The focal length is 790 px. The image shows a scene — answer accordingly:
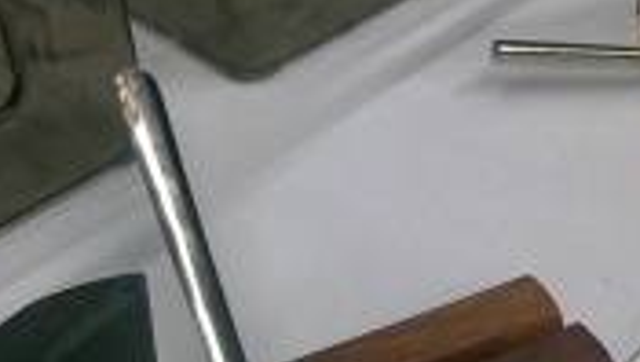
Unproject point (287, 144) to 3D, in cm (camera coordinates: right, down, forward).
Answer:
(-0.8, -1.0, 23.5)

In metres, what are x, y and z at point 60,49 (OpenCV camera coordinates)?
(-0.058, -0.029, 0.197)

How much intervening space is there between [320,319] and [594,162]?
10.0 centimetres

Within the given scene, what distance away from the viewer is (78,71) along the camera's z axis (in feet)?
0.667

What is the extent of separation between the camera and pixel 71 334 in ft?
0.241

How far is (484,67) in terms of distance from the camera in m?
0.266

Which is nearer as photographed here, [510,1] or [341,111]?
[341,111]

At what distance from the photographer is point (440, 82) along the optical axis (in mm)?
260

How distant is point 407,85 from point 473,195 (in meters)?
0.055

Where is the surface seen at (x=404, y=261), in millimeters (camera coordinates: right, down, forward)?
(22, 20, 199)

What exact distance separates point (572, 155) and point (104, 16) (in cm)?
13.2

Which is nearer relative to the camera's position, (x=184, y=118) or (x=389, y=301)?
(x=389, y=301)

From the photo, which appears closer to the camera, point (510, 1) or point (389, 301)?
point (389, 301)

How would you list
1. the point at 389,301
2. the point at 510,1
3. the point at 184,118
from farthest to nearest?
1. the point at 510,1
2. the point at 184,118
3. the point at 389,301

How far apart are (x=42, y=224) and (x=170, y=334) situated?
0.167 ft

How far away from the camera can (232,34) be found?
0.249 metres

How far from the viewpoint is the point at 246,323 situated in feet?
0.607

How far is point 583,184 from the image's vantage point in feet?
0.723

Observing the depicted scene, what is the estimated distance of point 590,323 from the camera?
0.595 feet

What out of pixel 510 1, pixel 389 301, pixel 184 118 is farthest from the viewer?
pixel 510 1

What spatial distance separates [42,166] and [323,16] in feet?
0.339

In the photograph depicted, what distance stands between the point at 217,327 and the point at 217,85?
4.39 inches

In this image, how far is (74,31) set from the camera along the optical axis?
0.198 metres
